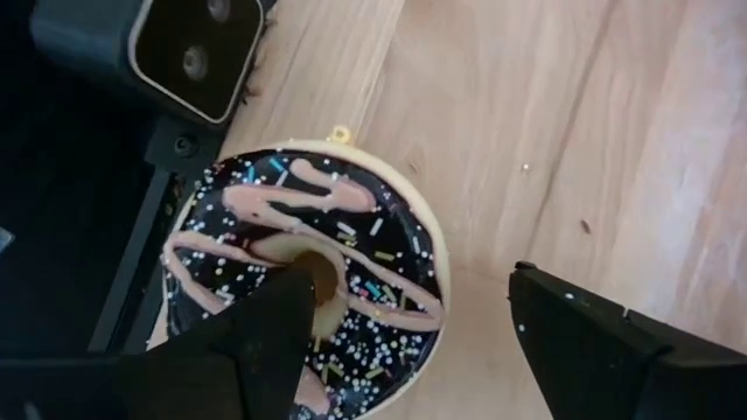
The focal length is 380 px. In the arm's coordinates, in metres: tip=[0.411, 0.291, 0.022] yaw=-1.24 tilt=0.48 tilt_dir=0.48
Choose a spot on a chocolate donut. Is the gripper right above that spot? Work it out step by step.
Chocolate donut: pixel (306, 271)
Spot straight below the gripper: (411, 276)
Error right in the picture ≈ -0.028 m
Error up in the picture ≈ 0.002 m
Picture right, in the arm's axes = (cos(yaw), sin(yaw)) = (cos(-1.24), sin(-1.24)) = (0.325, -0.946)
Picture up, in the arm's axes = (-sin(yaw), cos(yaw)) = (0.946, 0.325)
Move = error right * picture right + error up * picture up = -0.028 * (0.325, -0.946) + 0.002 * (0.946, 0.325) = (-0.007, 0.027) m
Goal = tip + move = (0.411, 0.291) + (-0.007, 0.027) = (0.404, 0.318) m
Distance to move = sqrt((-0.007)^2 + 0.027^2) = 0.028 m
Lined up (within 0.02 m)? 0.028 >= 0.02, so no
